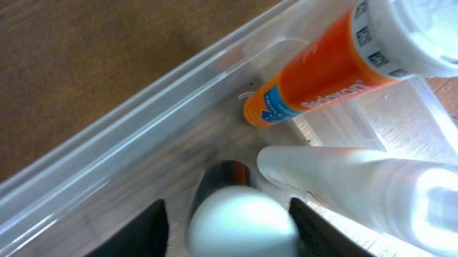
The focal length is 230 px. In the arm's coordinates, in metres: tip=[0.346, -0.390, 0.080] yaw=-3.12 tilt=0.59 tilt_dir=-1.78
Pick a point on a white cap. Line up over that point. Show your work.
White cap: at (413, 24)
Going straight down, the gripper lands at: (227, 211)
Offset right in the picture ≈ 0.032 m
Offset up in the picture ≈ 0.051 m
Picture right, in the arm's axes = (cos(yaw), sin(yaw)) = (cos(-3.12), sin(-3.12)) = (-1.000, -0.022)
Picture up, in the arm's axes = (-sin(yaw), cos(yaw)) = (0.022, -1.000)
Move = offset right · picture right + offset up · picture up = 0.032 · (-1.000, -0.022) + 0.051 · (0.022, -1.000) = (-0.031, -0.052) m
Target = tip + move = (0.346, -0.390) + (-0.031, -0.052) = (0.315, -0.442) m
Distance to move = √((-0.031)² + (-0.052)²) = 0.061 m
Lined up before moving (within 0.02 m)? 0.061 ≥ 0.02, so no
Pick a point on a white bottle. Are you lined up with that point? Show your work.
White bottle: at (395, 193)
Going straight down, the gripper lands at: (227, 211)
Offset right in the picture ≈ 0.054 m
Offset up in the picture ≈ 0.010 m
Picture right, in the arm's axes = (cos(yaw), sin(yaw)) = (cos(-3.12), sin(-3.12)) = (-1.000, -0.022)
Picture up, in the arm's axes = (-sin(yaw), cos(yaw)) = (0.022, -1.000)
Move = offset right · picture right + offset up · picture up = 0.054 · (-1.000, -0.022) + 0.010 · (0.022, -1.000) = (-0.054, -0.011) m
Target = tip + move = (0.346, -0.390) + (-0.054, -0.011) = (0.292, -0.401) m
Distance to move = √((-0.054)² + (-0.011)²) = 0.055 m
Lined up (within 0.02 m)? 0.055 ≥ 0.02, so no
